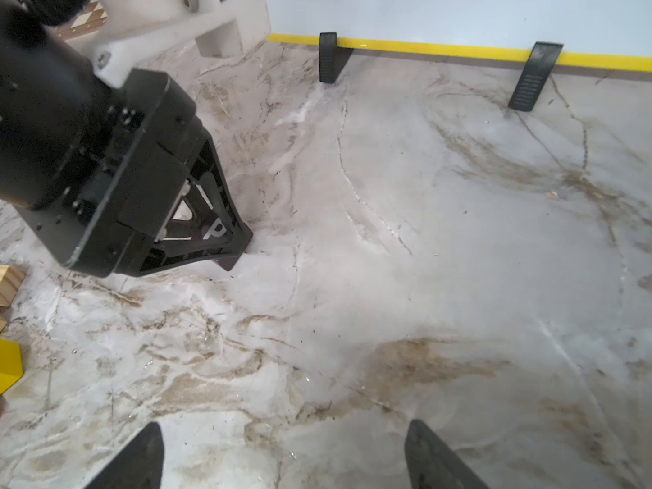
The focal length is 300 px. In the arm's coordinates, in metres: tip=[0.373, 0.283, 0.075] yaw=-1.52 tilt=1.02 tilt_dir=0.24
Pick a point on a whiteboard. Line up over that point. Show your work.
Whiteboard: pixel (467, 19)
Spot straight below the gripper: (321, 442)
Offset right in the image ≈ 0.111 m
Offset up in the image ≈ 0.210 m
Image right, in the arm's axes = (cos(yaw), sin(yaw)) = (cos(-1.52), sin(-1.52)) = (0.051, -0.999)
Image up, in the arm's axes = (-sin(yaw), cos(yaw)) = (0.999, 0.051)
Move = offset right × image right + offset up × image up = 0.111 × (0.051, -0.999) + 0.210 × (0.999, 0.051) = (0.215, -0.100) m
Goal = tip + move = (0.373, 0.283) + (0.215, -0.100) = (0.588, 0.183) m
Distance to move = √(0.215² + (-0.100)²) = 0.237 m
Lined up to begin with (within 0.02 m)? 0.237 ≥ 0.02, so no
